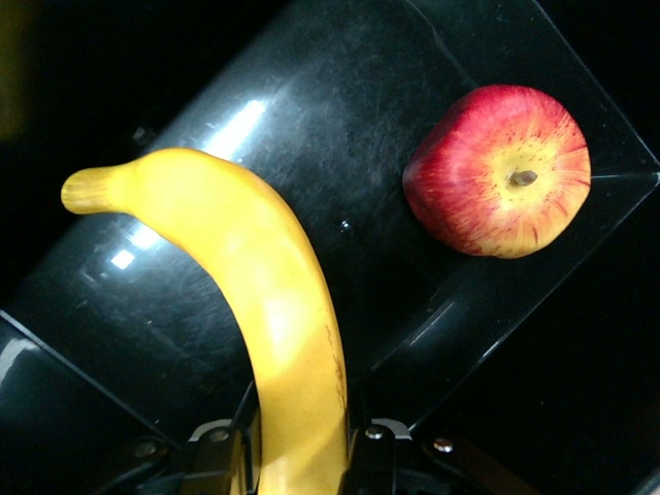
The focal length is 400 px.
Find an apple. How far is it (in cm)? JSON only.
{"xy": [498, 177], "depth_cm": 14.9}
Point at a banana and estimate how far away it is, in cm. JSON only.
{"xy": [198, 198], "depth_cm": 13.3}
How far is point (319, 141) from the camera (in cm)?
20.0
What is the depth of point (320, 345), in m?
0.14
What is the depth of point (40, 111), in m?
0.14
